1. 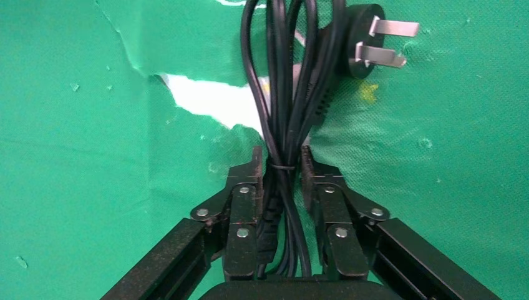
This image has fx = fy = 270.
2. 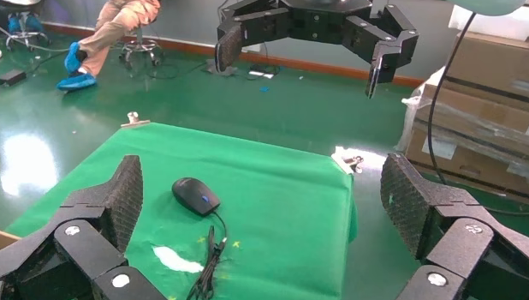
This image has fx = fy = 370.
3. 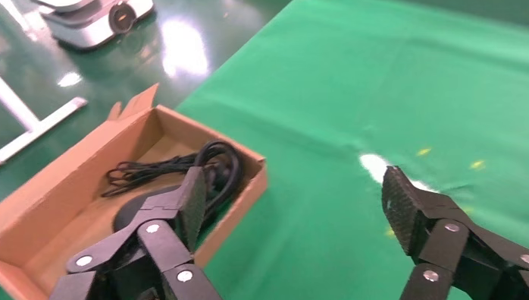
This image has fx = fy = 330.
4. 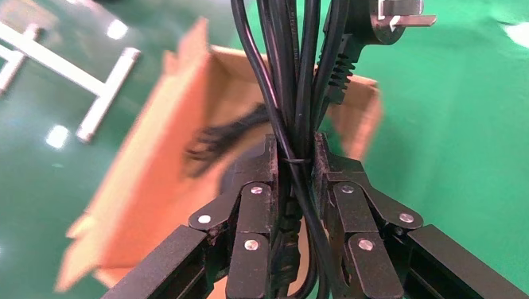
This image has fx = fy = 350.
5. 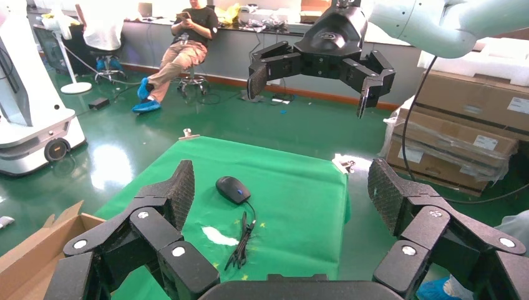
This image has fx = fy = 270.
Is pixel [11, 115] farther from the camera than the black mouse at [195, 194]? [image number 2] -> yes
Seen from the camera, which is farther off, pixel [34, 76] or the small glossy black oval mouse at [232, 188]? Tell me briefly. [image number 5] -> I'd go with pixel [34, 76].
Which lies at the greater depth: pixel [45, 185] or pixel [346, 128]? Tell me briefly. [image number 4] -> Looks like pixel [45, 185].
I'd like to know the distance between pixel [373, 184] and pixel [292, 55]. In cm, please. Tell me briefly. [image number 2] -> Somewhere around 161.0 centimeters.
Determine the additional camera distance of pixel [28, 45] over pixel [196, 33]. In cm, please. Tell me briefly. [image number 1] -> Close to 3.4 centimeters.
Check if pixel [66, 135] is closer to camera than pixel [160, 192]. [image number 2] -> no
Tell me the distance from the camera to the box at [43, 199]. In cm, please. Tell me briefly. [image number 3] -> Close to 36.2 centimeters.
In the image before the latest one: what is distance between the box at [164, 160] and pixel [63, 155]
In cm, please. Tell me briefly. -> Straight line: 23.1 centimeters.
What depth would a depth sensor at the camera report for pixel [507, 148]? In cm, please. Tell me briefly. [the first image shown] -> Maybe 15.4 centimeters.
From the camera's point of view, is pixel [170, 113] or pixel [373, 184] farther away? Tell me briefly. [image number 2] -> pixel [170, 113]
